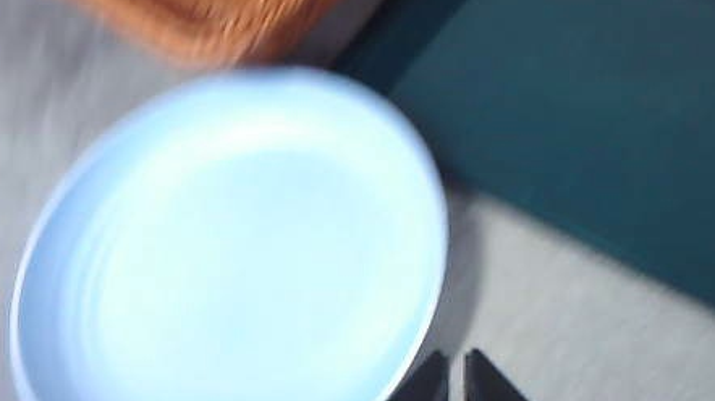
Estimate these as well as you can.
(1) How much space is there between your fingertips and the flat black rectangular tray at x=683, y=118?
Solution: Around 24.6 centimeters.
